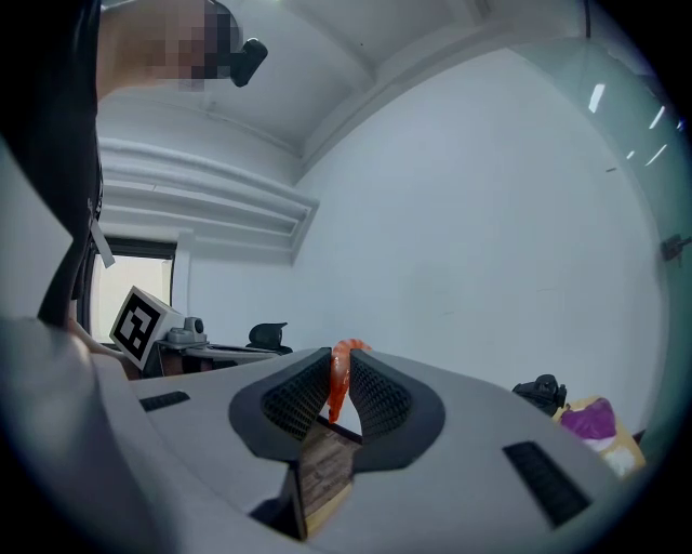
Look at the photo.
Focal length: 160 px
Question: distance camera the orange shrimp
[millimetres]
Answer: 98

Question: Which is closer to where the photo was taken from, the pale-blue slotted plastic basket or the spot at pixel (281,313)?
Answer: Not found.

